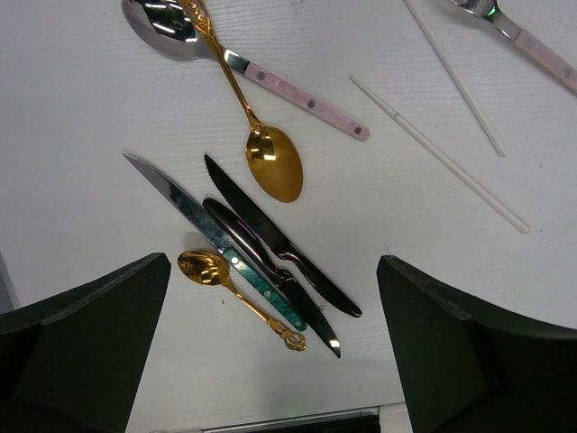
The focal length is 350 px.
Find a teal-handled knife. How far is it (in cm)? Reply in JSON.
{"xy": [173, 193], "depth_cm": 30.6}
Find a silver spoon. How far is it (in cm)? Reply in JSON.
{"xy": [160, 23], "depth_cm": 24.8}
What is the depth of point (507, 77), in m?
0.300
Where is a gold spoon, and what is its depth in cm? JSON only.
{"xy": [273, 158], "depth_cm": 28.4}
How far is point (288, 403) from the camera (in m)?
0.391
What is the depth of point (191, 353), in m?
0.361
